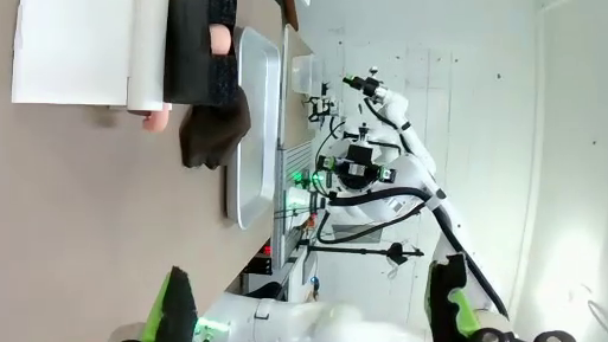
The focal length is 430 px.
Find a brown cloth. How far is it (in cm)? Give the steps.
Pixel: (212, 130)
Edge pixels: (181, 147), (249, 117)
Size in the image = sqrt((249 - 181)**2 + (147 - 117)**2) = 74 px
Physical size ~ 10.2 cm
Depth = focal length * physical size / size in the image = 430 * 10.2 / 74 = 59.3 cm
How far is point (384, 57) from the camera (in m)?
3.599
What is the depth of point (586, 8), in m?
2.322
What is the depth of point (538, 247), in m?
2.998
